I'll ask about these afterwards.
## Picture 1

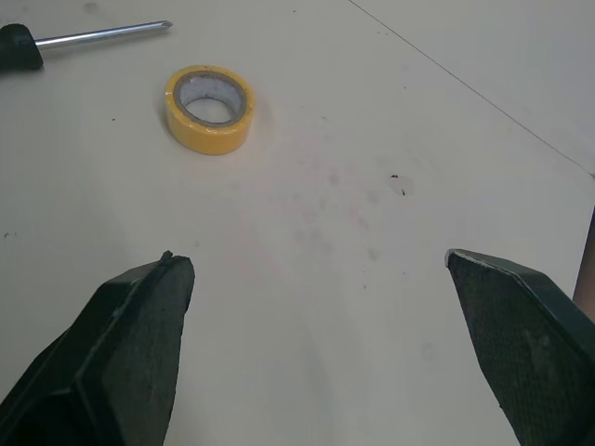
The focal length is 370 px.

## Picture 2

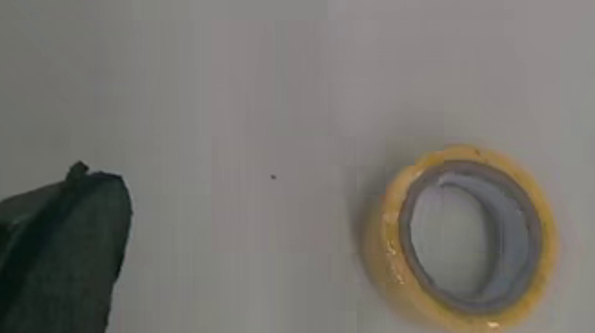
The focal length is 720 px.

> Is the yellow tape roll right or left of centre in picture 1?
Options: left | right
left
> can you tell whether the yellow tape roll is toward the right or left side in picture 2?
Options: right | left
right
